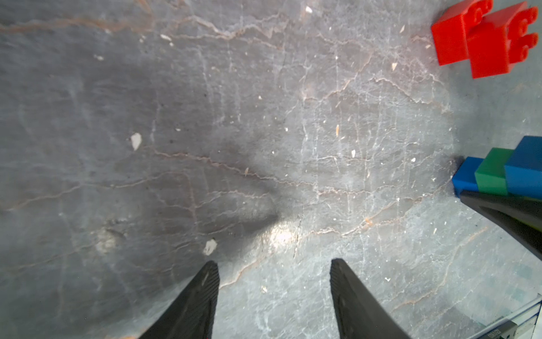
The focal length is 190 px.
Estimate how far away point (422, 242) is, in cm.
18.9
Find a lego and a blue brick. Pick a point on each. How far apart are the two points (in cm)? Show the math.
Lego: pixel (488, 36), depth ≈ 12.8 cm
Blue brick: pixel (463, 180), depth ≈ 18.9 cm
Offset across the image ≈ 10.7 cm
Depth offset = 18.9 - 12.8 = 6.1 cm
Distance = √(offset across the image² + depth offset²) = √(10.7² + 6.1²) = 12.3 cm
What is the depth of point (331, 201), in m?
0.132
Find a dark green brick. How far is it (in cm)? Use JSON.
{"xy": [490, 175], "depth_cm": 17.0}
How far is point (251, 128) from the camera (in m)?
0.101
